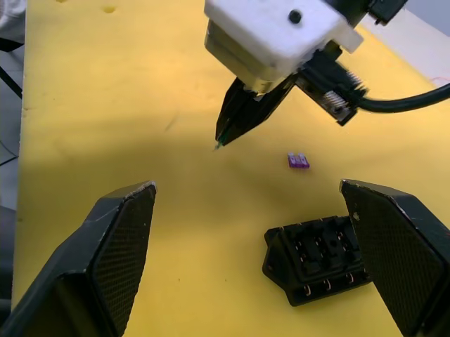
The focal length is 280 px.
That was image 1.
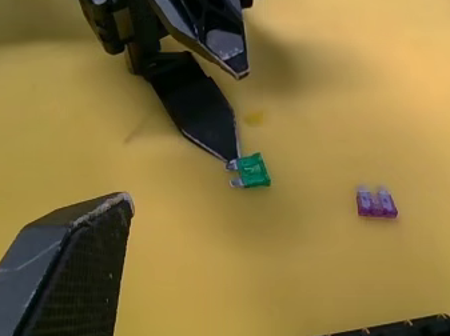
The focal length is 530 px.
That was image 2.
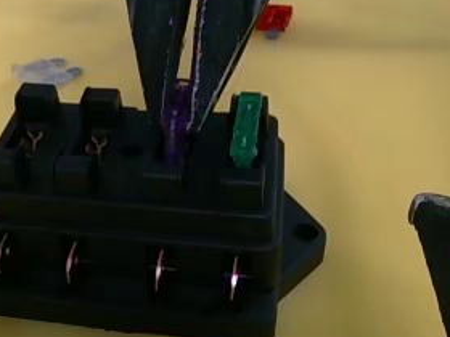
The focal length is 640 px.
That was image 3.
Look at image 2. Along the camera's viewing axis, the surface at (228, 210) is 23.1 centimetres out.
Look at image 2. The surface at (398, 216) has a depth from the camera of 24.1 centimetres.
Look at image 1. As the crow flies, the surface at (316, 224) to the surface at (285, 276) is 3.9 centimetres.
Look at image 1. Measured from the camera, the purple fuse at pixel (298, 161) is 24.8 centimetres away.
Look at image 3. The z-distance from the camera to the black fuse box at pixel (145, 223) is 12.2 centimetres.
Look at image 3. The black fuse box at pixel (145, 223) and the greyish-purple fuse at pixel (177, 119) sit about 2.1 centimetres from each other.
